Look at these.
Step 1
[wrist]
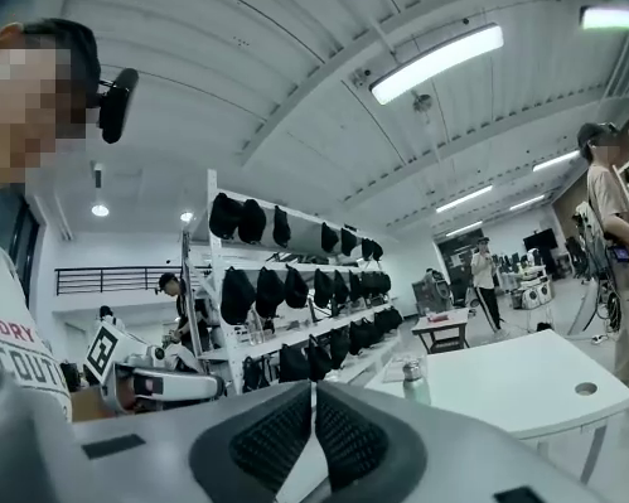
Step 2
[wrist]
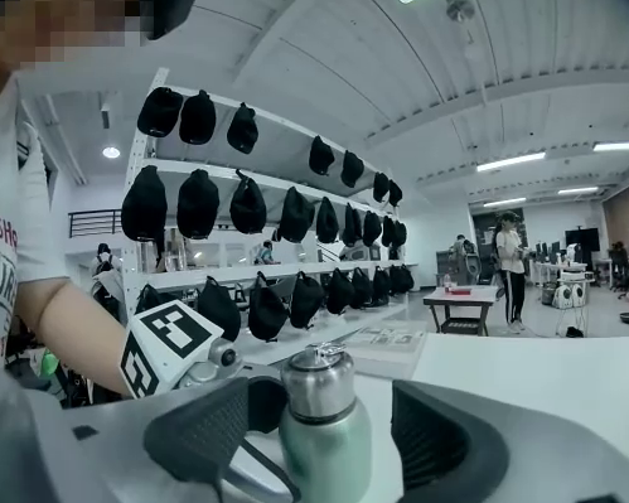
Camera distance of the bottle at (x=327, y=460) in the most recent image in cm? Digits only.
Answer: 8
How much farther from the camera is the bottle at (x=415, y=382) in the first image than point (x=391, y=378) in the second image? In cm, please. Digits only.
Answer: 11
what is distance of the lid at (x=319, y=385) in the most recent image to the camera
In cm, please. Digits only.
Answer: 10
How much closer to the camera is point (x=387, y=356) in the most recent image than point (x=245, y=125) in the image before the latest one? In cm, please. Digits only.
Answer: 135
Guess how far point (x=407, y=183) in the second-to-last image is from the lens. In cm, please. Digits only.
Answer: 323
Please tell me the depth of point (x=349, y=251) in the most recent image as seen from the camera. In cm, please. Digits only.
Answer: 184
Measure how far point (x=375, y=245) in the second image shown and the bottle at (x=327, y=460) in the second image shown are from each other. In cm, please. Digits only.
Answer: 185
